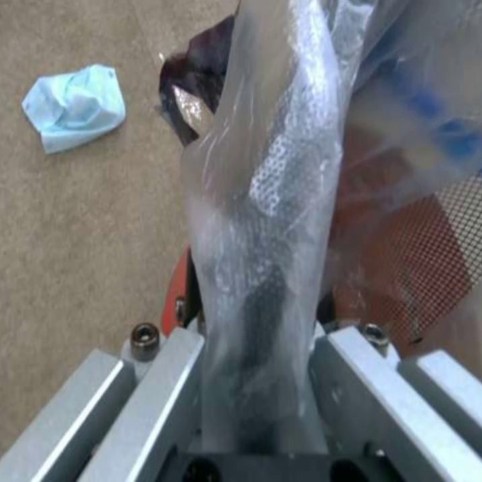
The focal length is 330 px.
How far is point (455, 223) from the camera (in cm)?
18.0
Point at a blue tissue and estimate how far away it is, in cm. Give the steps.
Position in the image: (74, 108)
Edge pixels: (28, 121), (121, 93)
Span in pixels = √((121 − 28)² + (121 − 93)²) = 97 px
True span ≈ 12.3 cm
Distance from the camera = focal length × true span ÷ span in pixels = 330 × 12.3 ÷ 97 = 41.8 cm
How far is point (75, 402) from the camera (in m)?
0.072
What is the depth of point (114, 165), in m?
0.429
